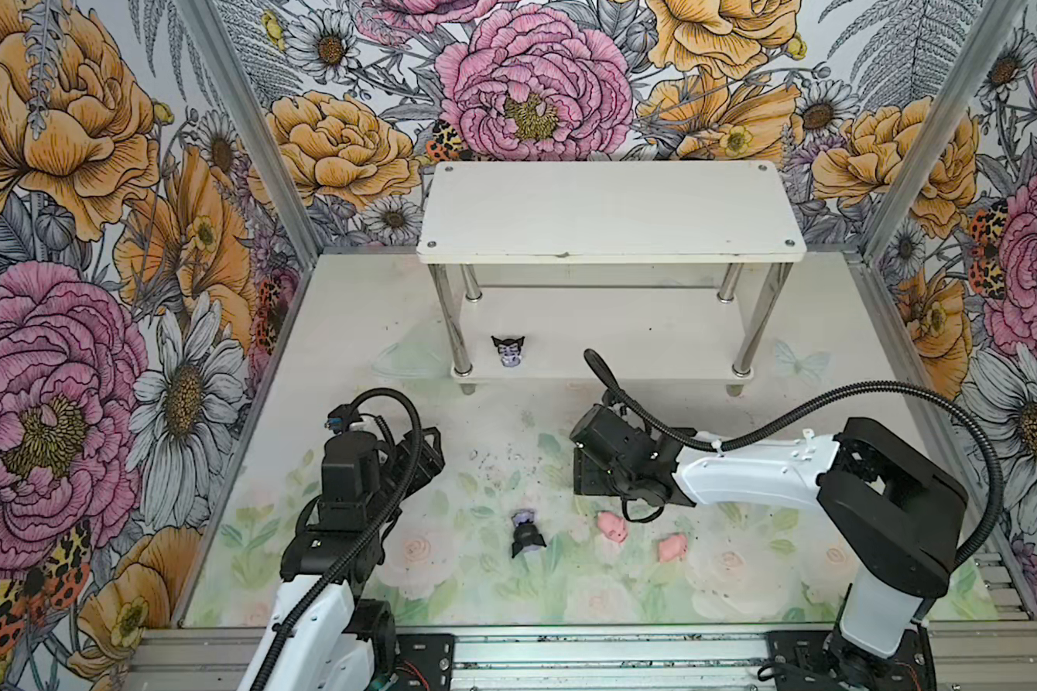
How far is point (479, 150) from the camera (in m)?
1.083
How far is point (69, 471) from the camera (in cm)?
65.9
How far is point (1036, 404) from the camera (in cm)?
85.6
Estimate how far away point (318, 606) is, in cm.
53.8
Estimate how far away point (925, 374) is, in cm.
110.6
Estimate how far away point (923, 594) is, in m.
0.483
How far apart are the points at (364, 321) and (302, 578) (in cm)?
60.6
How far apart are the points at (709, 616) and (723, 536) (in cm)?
11.3
